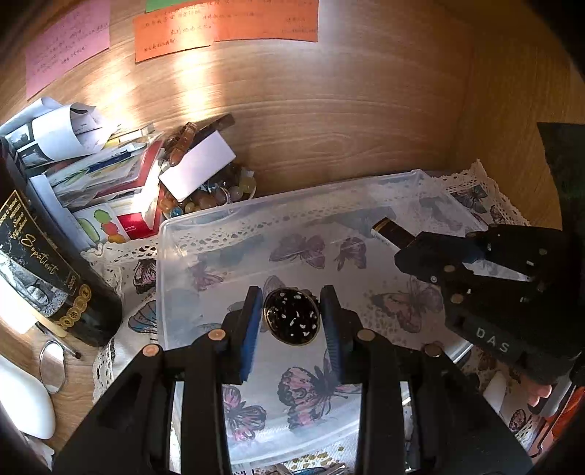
How far does the point at (215, 201) lie from the point of view of this shot? In centimetres, please.
20.9

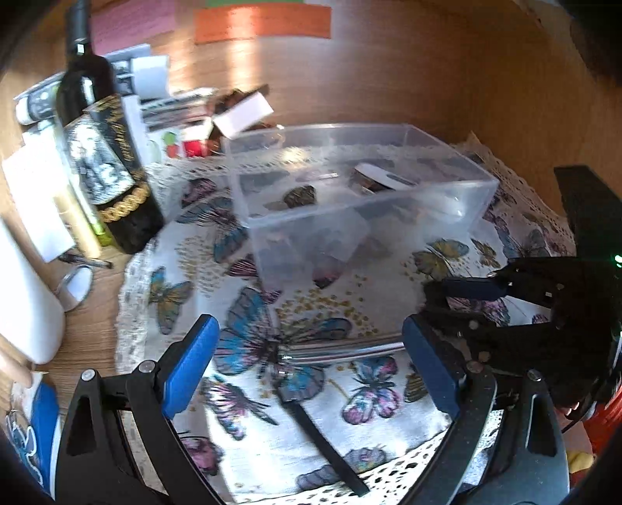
How far does the point at (492, 134) lie from the point of view of this shot? In centimetres, please.
33.4

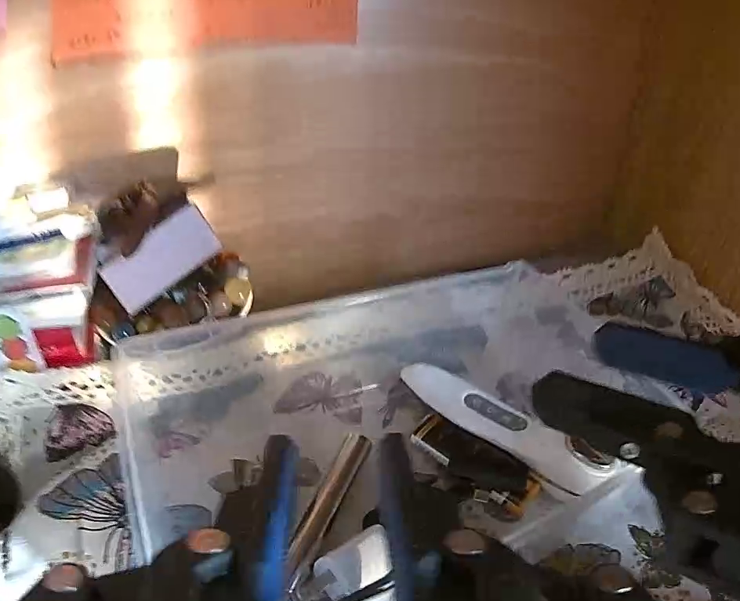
How far does the point at (484, 152) lie from the point of view of this shot? In centimetres, please.
40.4

